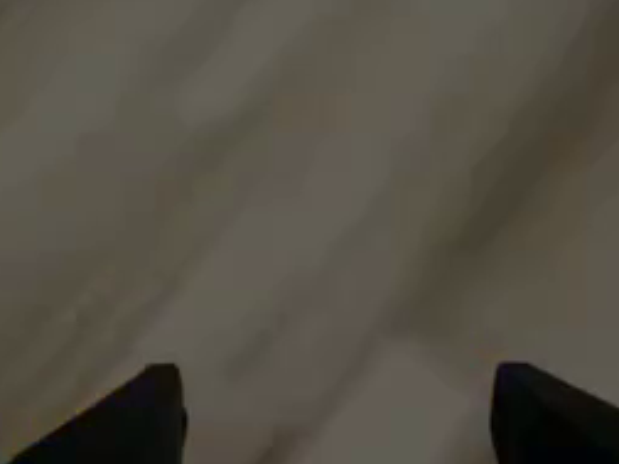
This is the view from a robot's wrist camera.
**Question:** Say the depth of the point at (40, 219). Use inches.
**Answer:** Approximately 10.9 in.

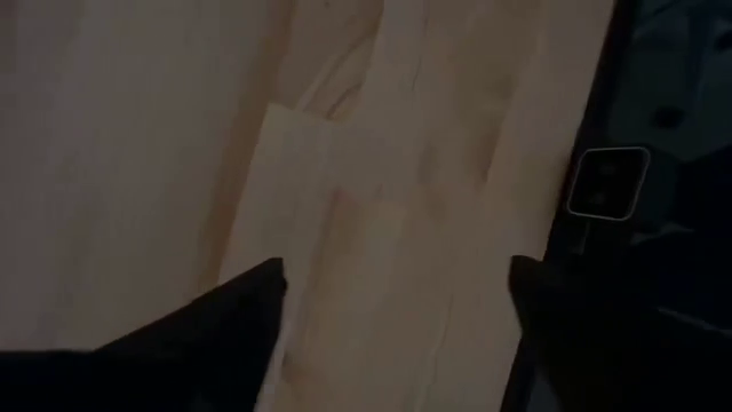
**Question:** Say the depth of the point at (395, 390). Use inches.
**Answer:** Approximately 9.0 in.

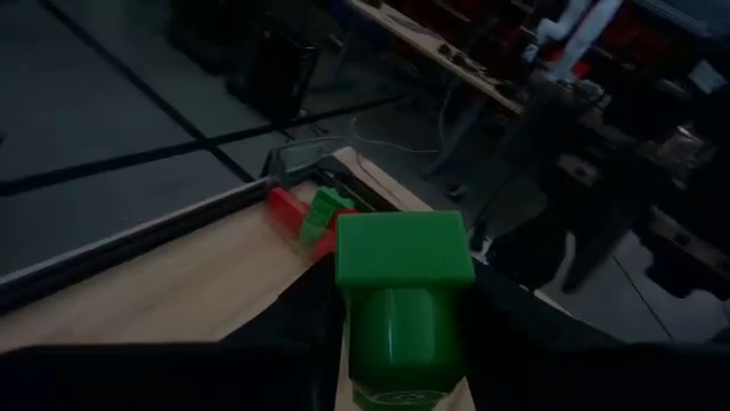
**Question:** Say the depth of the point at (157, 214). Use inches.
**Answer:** Approximately 59.6 in.

